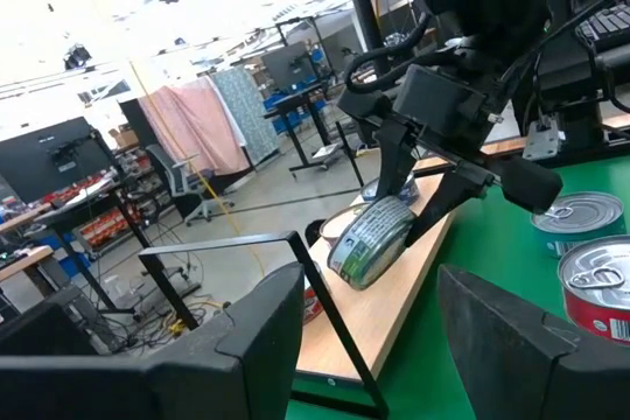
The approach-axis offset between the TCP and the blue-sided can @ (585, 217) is 263 millimeters.
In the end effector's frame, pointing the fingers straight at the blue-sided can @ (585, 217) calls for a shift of 241 millimeters right and 79 millimeters down.
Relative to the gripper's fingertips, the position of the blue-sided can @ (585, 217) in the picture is higher.
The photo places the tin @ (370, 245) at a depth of 286 millimeters.
